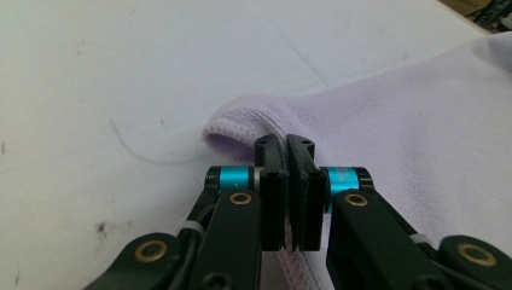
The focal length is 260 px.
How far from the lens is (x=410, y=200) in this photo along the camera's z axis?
0.463ft

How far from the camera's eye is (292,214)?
88mm

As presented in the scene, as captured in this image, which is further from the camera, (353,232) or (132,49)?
(132,49)

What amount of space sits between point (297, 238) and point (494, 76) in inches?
12.34

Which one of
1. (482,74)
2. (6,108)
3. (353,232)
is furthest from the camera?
(482,74)

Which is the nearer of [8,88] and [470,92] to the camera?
[8,88]

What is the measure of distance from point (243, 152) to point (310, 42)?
0.149 metres

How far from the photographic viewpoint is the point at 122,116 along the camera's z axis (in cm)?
13.5

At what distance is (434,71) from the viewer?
0.789 ft

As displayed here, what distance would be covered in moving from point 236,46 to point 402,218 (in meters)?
0.168

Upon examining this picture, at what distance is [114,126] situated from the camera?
5.13 inches

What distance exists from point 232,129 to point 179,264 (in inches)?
2.47

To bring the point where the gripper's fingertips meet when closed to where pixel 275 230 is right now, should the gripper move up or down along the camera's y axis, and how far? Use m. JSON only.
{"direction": "down", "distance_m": 0.019}

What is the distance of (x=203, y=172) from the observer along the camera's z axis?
12.7 centimetres

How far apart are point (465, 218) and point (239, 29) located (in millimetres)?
198

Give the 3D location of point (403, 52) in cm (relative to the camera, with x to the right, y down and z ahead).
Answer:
(14.9, -9.3, 26.2)

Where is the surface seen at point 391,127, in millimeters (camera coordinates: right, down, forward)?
(94, -12, 181)

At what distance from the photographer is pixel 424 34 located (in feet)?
1.006

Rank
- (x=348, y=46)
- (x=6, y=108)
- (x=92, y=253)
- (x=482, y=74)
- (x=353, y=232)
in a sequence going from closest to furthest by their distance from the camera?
(x=353, y=232) < (x=92, y=253) < (x=6, y=108) < (x=348, y=46) < (x=482, y=74)

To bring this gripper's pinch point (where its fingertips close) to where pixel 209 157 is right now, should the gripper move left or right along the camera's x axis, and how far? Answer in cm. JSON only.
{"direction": "left", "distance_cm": 3.2}

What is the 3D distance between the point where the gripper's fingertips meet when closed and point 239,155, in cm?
2.1

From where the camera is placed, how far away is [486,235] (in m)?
0.137

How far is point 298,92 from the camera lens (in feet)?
0.598

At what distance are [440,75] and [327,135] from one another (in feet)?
0.526

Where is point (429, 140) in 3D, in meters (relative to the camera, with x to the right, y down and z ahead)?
(0.122, -0.003, 0.183)

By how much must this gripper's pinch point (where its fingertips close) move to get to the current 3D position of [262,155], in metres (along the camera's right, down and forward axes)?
(-0.007, -0.004, -0.018)

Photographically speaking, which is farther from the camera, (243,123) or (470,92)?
(470,92)
